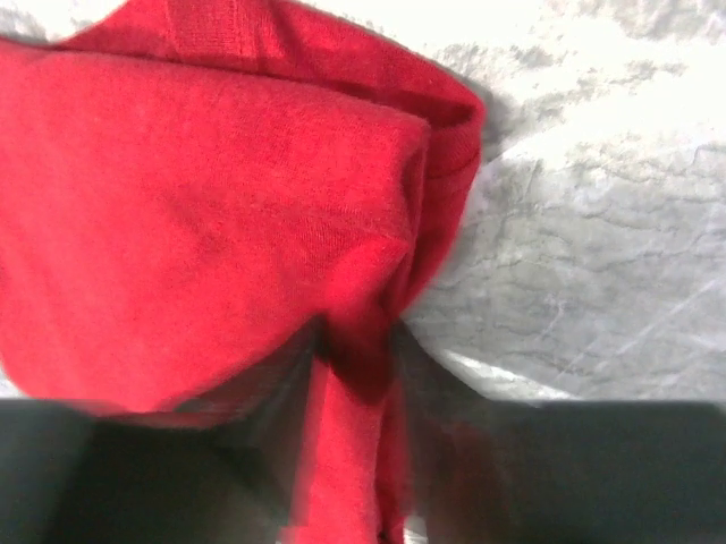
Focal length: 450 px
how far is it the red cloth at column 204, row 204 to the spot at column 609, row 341 I get 12.4 cm.
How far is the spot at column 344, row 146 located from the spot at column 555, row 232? My estimate is 5.9 cm.
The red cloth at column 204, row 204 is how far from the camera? It's about 13.5 cm away.
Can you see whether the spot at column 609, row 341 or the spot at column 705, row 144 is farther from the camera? The spot at column 609, row 341 is more distant.
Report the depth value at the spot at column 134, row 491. Roughly 3.7 cm.
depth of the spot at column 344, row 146 That's 10.7 cm.
